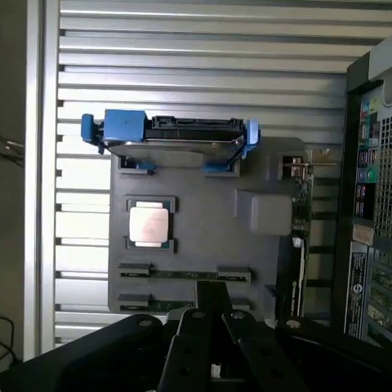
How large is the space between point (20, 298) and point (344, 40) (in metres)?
1.334

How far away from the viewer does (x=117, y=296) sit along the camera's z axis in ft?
1.201

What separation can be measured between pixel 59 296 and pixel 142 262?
110mm

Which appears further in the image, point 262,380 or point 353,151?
point 353,151

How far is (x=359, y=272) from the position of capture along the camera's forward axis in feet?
1.169

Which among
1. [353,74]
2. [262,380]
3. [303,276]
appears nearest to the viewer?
[262,380]

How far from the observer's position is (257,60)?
367 mm

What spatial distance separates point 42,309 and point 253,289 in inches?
9.81

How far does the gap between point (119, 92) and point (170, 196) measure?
134 mm

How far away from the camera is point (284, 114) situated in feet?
1.209

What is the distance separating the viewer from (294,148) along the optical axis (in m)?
0.363

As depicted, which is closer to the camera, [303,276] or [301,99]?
[303,276]

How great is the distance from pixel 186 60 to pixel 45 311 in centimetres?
33.7

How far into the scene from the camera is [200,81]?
0.367 metres

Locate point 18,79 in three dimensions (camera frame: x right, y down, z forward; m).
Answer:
(-0.660, -0.434, 1.172)

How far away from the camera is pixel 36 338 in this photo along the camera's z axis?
0.373 m

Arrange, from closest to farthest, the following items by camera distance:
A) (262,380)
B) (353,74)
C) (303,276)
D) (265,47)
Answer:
(262,380)
(303,276)
(353,74)
(265,47)

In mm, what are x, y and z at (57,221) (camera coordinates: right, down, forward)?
(-162, 30, 370)

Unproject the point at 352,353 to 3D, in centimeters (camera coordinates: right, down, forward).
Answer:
(4.3, 4.3, 8.8)

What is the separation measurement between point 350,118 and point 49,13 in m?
0.360

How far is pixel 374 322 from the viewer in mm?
337

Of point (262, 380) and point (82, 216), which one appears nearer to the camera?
point (262, 380)

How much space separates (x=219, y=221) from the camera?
0.364 meters
